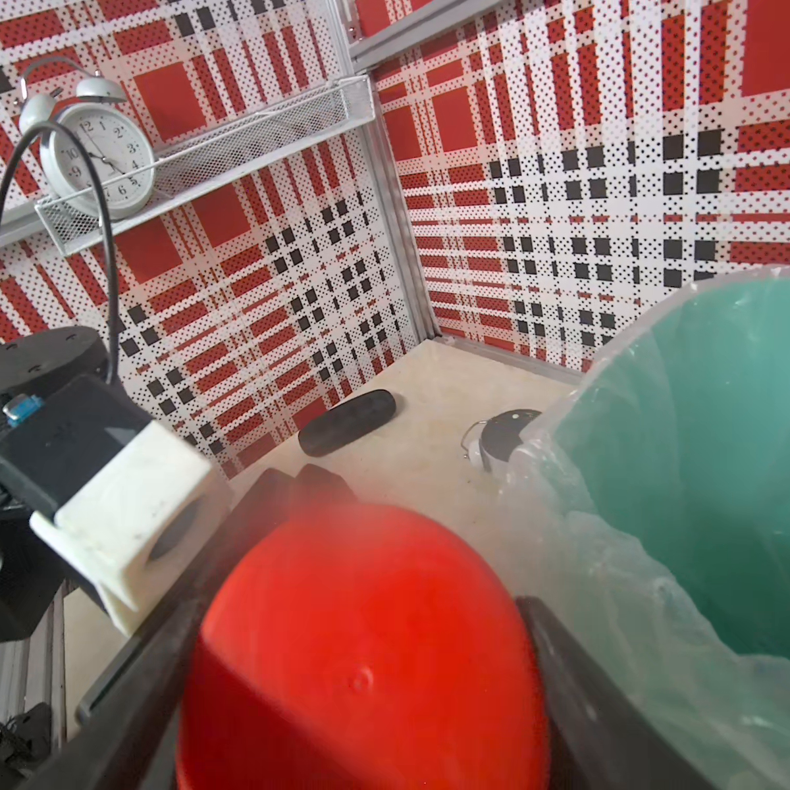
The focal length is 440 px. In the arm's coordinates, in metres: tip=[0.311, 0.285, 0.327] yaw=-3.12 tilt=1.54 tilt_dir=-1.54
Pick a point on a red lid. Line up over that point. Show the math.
Red lid: at (363, 658)
Where the gripper would land: (359, 641)
Gap right in the image ≈ 0.007 m
Gap up in the image ≈ -0.016 m
Image right, in the arm's axes = (cos(yaw), sin(yaw)) = (cos(-3.12), sin(-3.12)) = (-1.000, -0.022)
Image up, in the arm's axes = (-sin(yaw), cos(yaw)) = (0.022, -1.000)
Move = gap right × image right + gap up × image up = 0.007 × (-1.000, -0.022) + (-0.016) × (0.022, -1.000) = (-0.007, 0.016) m
Goal = tip + move = (0.311, 0.285) + (-0.007, 0.016) = (0.304, 0.301) m
Length of the move = √((-0.007)² + 0.016²) = 0.017 m
Lined up before moving (within 0.02 m)? 0.017 < 0.02, so yes
